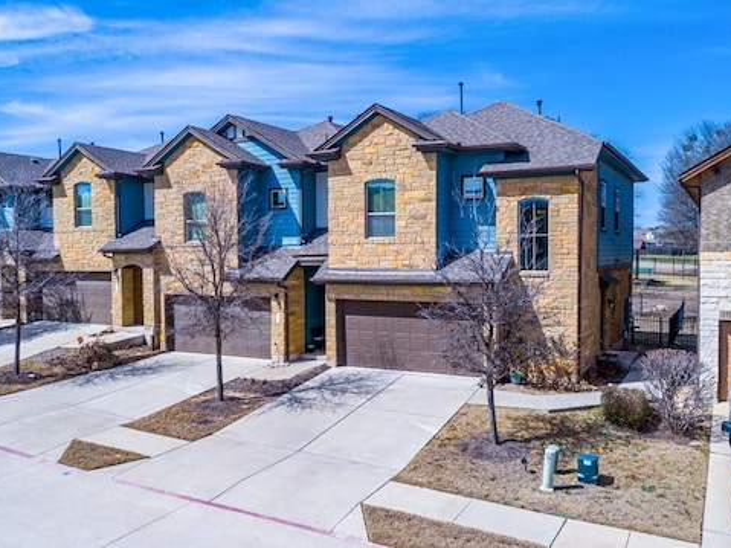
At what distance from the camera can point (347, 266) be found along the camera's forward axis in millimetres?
19403

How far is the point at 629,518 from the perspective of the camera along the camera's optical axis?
30.9 feet

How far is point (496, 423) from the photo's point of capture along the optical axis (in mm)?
13882

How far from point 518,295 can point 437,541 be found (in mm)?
6085

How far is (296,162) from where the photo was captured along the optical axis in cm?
2126

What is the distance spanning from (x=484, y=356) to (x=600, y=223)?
30.8 feet

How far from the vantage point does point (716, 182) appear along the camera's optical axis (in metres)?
15.2

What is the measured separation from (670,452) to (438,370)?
742 centimetres

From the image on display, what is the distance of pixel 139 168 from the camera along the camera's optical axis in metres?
25.3

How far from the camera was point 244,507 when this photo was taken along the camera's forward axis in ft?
33.5

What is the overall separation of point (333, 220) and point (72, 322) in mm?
15118

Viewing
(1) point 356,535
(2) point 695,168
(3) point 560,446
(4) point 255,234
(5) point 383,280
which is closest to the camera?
(1) point 356,535

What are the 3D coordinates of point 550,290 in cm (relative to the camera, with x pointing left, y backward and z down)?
(-522, -1716, 47)

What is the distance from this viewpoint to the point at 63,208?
28.0 metres

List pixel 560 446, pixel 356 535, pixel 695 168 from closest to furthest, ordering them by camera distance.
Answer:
pixel 356 535, pixel 560 446, pixel 695 168

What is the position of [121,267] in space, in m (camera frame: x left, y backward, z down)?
(9.89, -25.18, -0.25)

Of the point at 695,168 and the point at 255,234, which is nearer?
the point at 695,168

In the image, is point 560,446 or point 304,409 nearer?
point 560,446

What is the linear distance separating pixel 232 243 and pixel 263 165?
239 inches

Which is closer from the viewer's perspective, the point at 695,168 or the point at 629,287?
the point at 695,168

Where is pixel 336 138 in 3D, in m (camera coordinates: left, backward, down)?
(0.89, -19.10, -4.23)

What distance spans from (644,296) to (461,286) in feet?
102

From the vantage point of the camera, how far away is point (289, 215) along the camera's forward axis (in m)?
22.1
